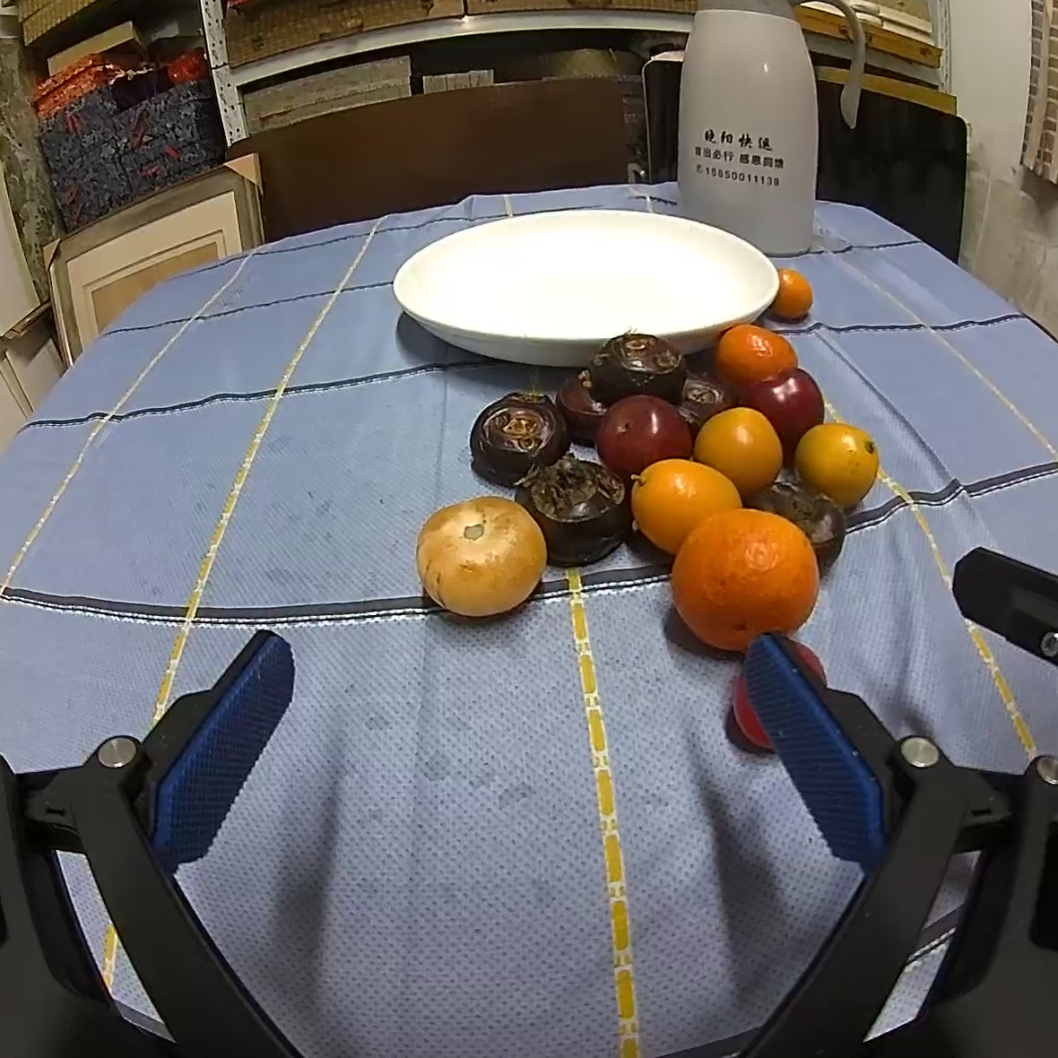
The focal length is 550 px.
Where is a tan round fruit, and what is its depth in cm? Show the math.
Pixel: (479, 550)
Edge pixels: (418, 575), (544, 539)
Apparent size = sqrt((544 - 418)^2 + (575 - 539)^2) = 131 px
Real size ≈ 4.3 cm
Depth = focal length * real size / apparent size = 550 * 4.3 / 131 = 18.1 cm
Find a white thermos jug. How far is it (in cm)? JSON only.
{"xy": [748, 76], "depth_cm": 34.4}
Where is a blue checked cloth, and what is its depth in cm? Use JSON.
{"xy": [483, 841], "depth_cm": 13.0}
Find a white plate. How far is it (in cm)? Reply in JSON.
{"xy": [533, 290], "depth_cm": 38.2}
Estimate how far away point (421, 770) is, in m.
0.147
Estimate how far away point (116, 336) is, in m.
0.451
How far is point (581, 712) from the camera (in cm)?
15.9
